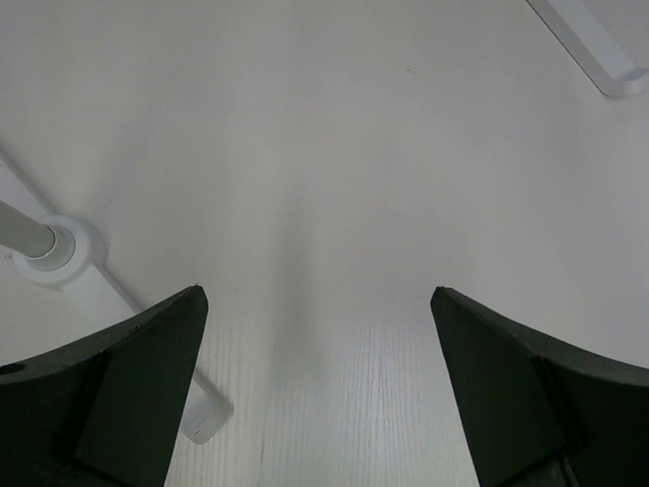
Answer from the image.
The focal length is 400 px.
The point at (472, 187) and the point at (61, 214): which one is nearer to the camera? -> the point at (61, 214)
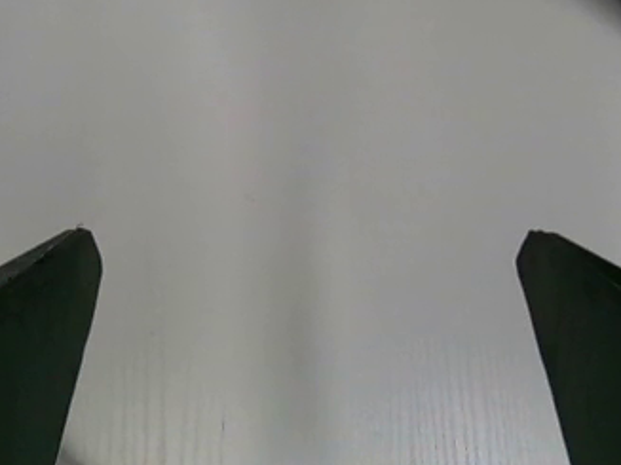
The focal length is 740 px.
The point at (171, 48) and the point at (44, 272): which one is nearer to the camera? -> the point at (44, 272)
